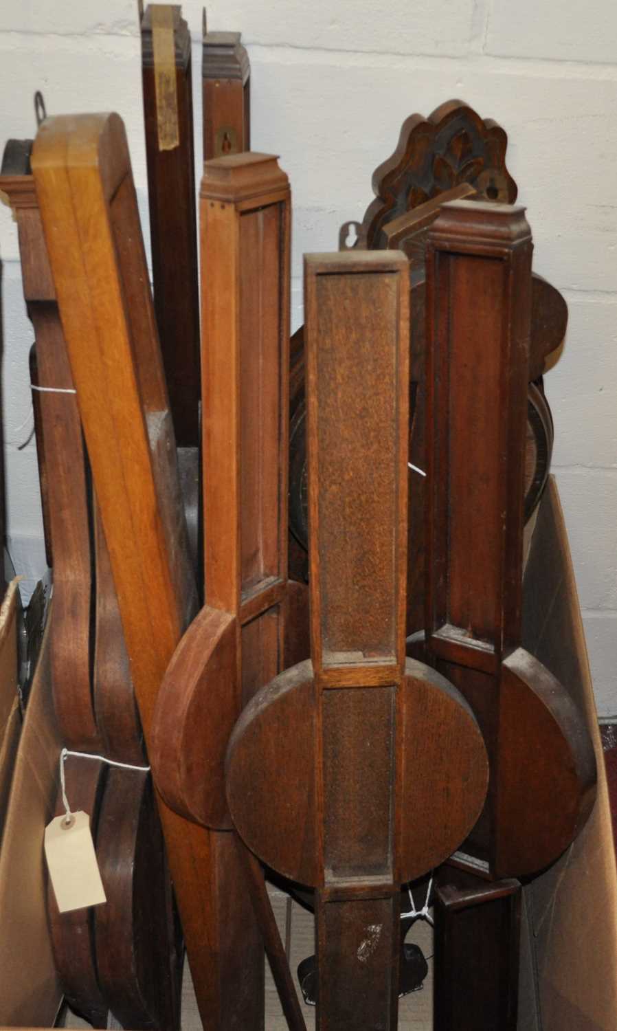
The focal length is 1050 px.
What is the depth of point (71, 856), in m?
0.96
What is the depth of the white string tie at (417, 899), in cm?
117.3
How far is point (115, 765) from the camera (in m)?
1.04
